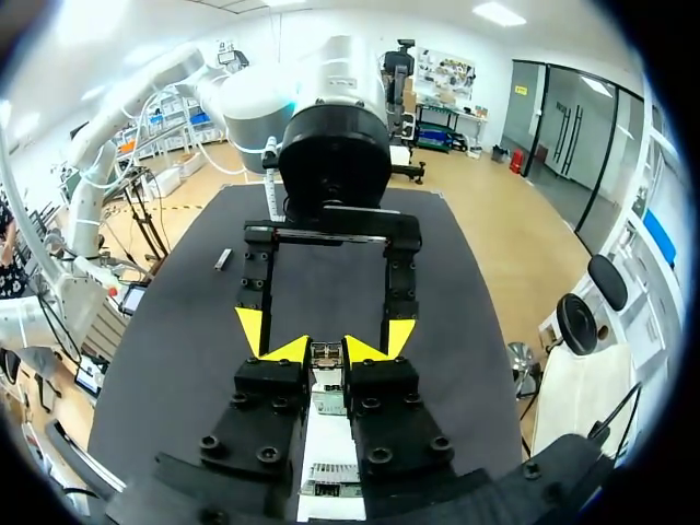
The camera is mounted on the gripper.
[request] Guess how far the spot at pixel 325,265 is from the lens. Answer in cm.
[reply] approx. 41.7cm
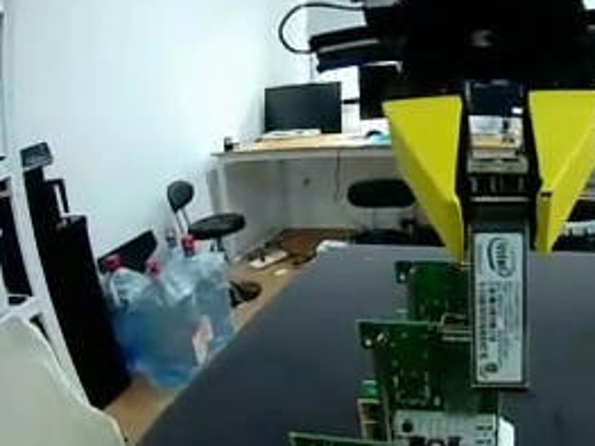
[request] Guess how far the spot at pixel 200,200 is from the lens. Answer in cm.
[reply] approx. 291.5cm
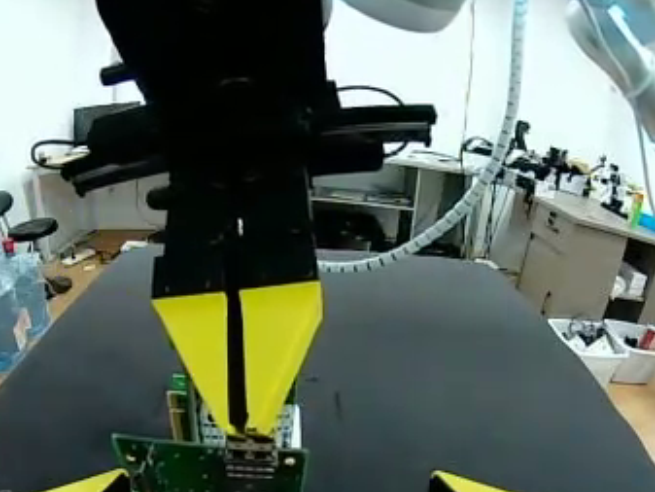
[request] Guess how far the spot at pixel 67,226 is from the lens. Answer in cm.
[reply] approx. 274.9cm
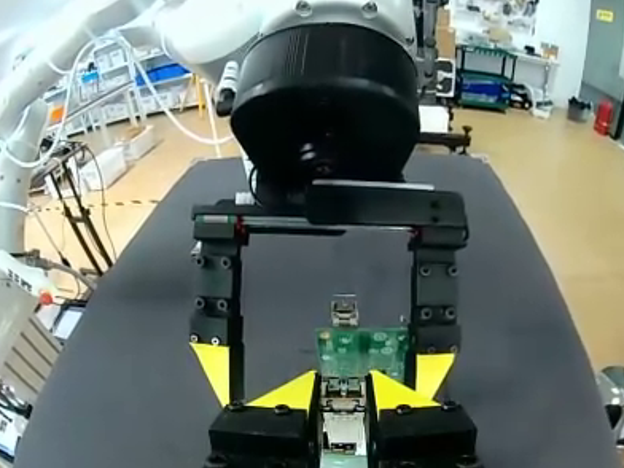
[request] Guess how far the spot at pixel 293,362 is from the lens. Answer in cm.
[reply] approx. 33.2cm
